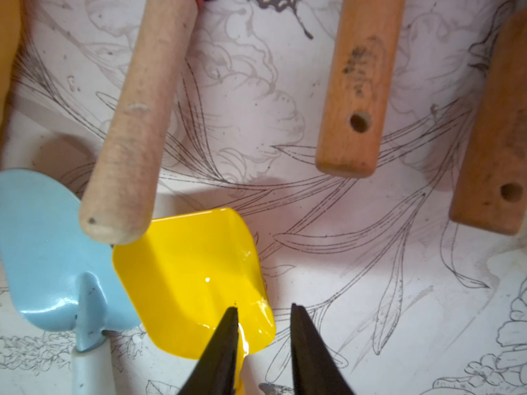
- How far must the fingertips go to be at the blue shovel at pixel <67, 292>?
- approx 4.5 in
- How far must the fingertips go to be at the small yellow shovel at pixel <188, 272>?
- approx 2.0 in
